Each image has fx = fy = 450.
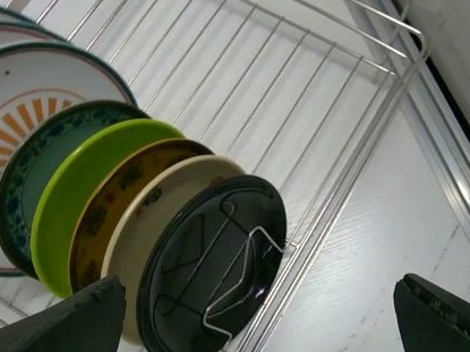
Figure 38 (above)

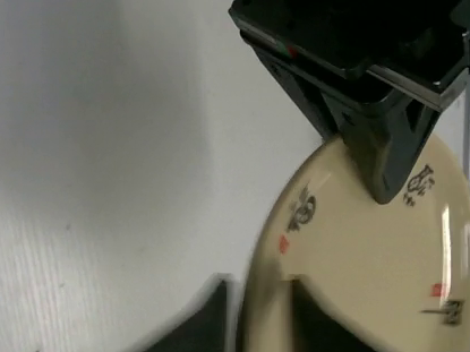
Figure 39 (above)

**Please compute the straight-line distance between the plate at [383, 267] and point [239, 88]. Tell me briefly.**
249 mm

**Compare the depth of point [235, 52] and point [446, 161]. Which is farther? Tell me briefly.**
The more distant is point [235, 52].

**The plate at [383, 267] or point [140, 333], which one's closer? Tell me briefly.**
The plate at [383, 267] is nearer the lens.

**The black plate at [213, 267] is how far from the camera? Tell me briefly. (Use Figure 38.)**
The black plate at [213, 267] sits about 365 mm away.

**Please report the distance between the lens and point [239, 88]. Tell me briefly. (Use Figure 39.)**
Maybe 402 mm.

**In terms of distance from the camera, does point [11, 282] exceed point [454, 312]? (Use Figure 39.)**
Yes.

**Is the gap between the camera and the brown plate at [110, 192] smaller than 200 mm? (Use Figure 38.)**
No.

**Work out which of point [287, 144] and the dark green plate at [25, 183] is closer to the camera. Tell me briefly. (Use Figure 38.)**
Looks like the dark green plate at [25, 183].

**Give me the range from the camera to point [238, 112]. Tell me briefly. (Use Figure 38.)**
It's about 441 mm away.

